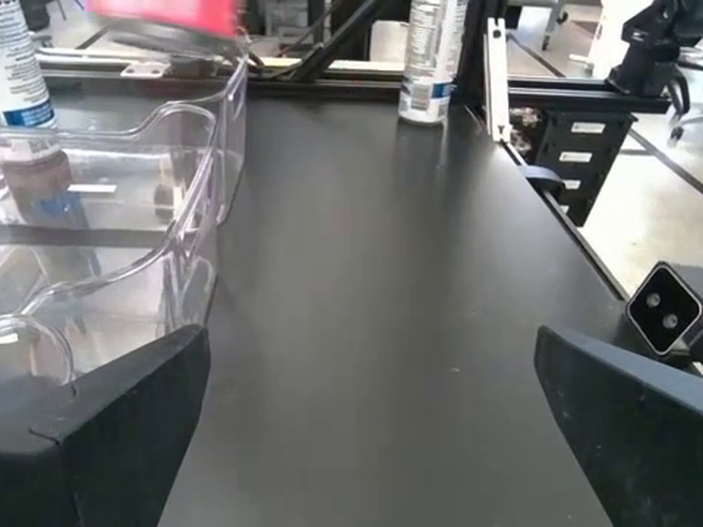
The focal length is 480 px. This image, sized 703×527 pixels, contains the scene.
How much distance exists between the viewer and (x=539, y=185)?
0.481m

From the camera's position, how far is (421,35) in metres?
0.512

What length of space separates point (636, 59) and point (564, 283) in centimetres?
45.6

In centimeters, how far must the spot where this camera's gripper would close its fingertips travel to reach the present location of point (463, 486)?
15.3

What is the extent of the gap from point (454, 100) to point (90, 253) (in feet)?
1.614

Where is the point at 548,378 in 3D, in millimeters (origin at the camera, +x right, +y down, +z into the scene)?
(43, 25, 104)

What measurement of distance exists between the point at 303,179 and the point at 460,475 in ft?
0.991

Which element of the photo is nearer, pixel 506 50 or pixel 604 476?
pixel 604 476

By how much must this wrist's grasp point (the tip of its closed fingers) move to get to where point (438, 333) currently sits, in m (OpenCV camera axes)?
(0.049, 0.025, 0.196)

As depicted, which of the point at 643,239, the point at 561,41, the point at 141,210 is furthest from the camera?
the point at 561,41

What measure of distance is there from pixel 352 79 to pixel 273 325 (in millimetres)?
444

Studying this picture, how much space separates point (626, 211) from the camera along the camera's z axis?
6.894 feet

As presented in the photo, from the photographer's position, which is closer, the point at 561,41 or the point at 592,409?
the point at 592,409

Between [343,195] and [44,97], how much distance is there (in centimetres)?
28.7

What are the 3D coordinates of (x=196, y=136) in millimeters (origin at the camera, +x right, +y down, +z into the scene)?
(-101, -83, 307)

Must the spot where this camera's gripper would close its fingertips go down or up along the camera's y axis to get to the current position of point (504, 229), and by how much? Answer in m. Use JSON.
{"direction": "up", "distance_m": 0.049}

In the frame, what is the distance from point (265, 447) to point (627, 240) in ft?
6.699

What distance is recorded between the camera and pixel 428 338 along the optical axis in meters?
0.302

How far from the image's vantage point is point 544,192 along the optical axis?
1.522ft

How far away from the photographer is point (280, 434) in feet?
0.792

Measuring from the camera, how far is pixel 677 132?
2860mm

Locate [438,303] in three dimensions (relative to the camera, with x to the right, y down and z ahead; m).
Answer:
(0.059, 0.028, 0.327)

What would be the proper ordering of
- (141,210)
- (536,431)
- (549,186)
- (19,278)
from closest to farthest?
(536,431)
(19,278)
(141,210)
(549,186)

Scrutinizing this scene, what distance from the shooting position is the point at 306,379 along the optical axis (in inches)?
10.62

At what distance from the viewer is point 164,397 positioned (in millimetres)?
82

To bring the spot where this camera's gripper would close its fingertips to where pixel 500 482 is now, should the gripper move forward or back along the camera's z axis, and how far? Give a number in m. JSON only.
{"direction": "forward", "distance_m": 0.120}
